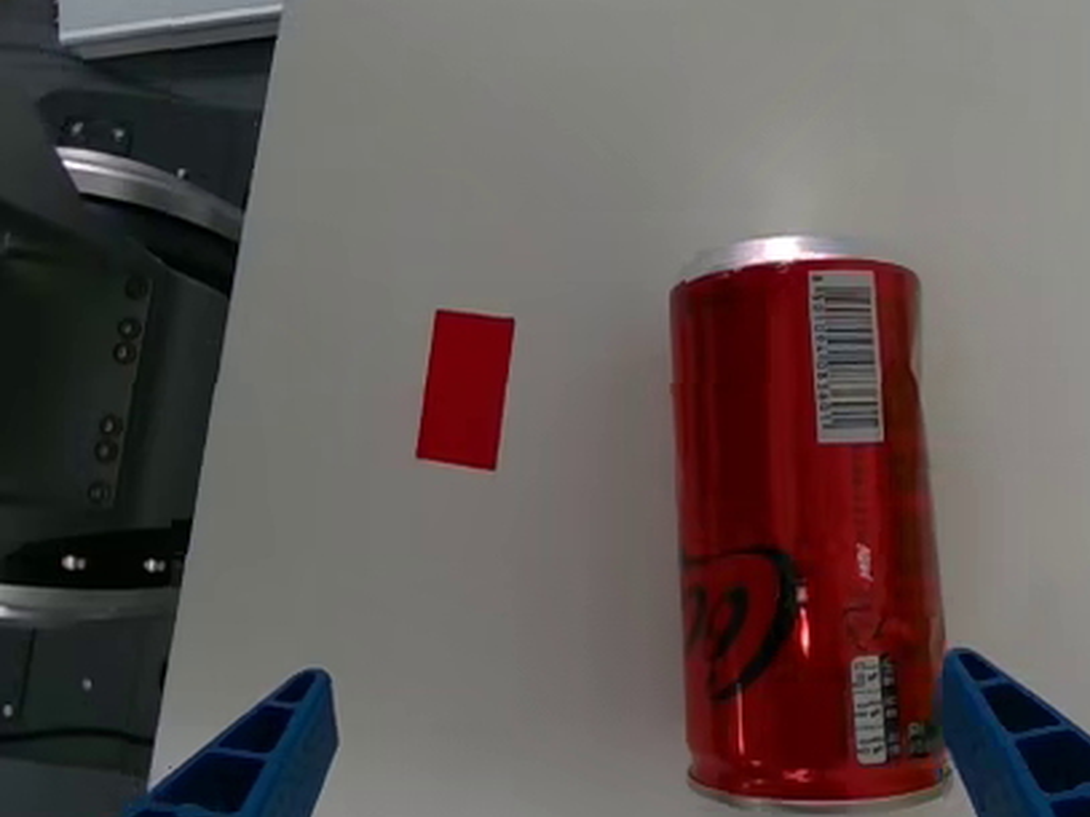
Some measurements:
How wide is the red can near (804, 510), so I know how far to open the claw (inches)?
Around 2 in across.
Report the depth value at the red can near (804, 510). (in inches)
It's about 7 in away.
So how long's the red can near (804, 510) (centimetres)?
Probably 10 cm.
